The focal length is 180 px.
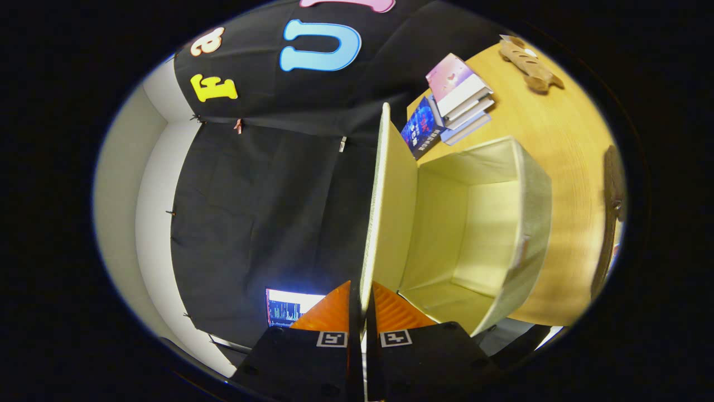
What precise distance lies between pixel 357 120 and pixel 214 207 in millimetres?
992

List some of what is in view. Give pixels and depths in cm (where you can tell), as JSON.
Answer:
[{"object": "lit screen", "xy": [290, 306], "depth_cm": 79.0}, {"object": "wooden desk", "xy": [563, 145]}, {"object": "dark blue book", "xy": [421, 131], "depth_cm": 53.8}, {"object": "black cloth wall", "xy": [268, 190], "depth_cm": 88.9}, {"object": "storage box lid", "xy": [390, 206]}, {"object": "brown shoe", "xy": [530, 61]}]

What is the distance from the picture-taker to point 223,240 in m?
0.77

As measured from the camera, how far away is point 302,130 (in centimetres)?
96.2

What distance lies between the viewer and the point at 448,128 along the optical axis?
0.42m

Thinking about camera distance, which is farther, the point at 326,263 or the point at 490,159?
the point at 326,263

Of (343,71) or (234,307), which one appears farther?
(234,307)

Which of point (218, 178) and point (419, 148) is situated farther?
point (218, 178)

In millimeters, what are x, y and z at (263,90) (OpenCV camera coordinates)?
(-488, -670, 617)

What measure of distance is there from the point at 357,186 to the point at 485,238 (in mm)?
806

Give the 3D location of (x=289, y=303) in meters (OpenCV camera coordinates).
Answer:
(-0.387, 0.579, 0.792)

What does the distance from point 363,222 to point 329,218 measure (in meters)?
0.19

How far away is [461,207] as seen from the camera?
0.36 m

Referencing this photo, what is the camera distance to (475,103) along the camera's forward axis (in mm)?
296

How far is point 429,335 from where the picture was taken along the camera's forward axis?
60 mm

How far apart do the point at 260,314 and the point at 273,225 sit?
0.63 meters

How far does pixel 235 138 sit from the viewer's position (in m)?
0.84

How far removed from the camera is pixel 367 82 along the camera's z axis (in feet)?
2.08
